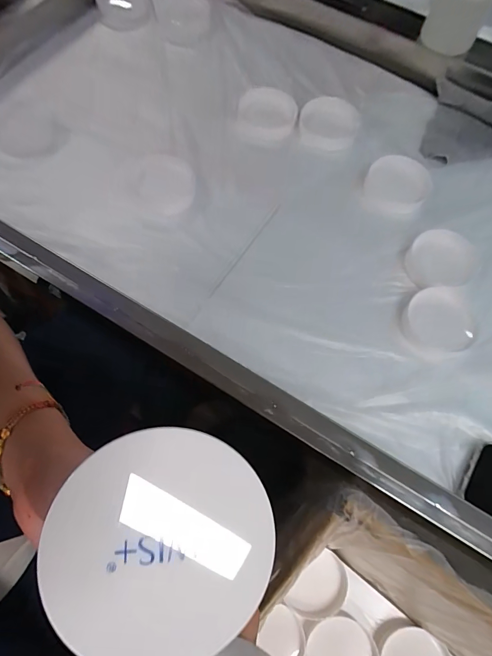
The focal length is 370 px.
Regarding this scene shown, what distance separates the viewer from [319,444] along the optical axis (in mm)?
316

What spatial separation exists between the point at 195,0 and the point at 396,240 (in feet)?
1.658

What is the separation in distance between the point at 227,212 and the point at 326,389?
0.795ft

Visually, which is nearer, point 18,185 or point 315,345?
point 315,345

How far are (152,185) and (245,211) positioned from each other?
0.120 metres

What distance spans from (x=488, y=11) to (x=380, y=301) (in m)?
0.435

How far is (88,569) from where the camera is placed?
0.337 feet

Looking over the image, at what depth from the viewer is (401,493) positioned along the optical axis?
0.304 meters

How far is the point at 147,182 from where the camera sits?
19.01 inches

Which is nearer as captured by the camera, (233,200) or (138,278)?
(138,278)

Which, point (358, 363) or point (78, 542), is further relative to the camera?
point (358, 363)

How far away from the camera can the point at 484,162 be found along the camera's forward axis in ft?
1.792

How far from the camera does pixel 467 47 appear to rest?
0.608 meters

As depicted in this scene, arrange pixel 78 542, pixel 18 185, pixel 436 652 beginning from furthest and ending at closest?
pixel 18 185
pixel 436 652
pixel 78 542

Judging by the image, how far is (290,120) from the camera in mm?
552

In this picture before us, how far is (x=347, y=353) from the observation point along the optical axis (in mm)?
400

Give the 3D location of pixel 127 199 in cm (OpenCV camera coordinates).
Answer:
(-14.5, -15.0, 46.6)

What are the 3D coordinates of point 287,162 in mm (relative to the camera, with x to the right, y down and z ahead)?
(50, -207, 520)

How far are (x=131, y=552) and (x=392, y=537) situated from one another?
21.8cm

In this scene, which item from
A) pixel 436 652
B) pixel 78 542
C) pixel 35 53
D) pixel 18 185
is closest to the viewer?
pixel 78 542

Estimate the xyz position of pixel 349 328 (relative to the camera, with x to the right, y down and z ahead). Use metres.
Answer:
(0.110, 0.005, 0.414)

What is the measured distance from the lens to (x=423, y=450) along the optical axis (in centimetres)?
35.7

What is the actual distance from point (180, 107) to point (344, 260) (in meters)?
0.327
